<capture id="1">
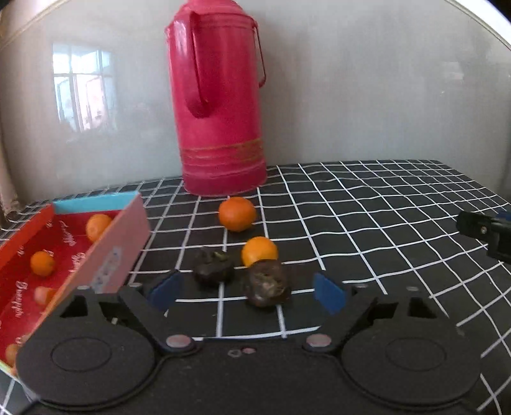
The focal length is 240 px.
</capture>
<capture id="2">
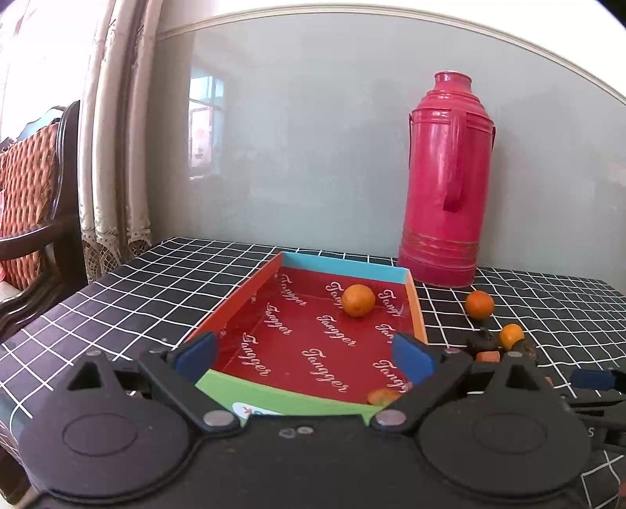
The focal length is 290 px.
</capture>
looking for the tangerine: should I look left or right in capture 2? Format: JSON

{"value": "right"}

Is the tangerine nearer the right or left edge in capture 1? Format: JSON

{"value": "left"}

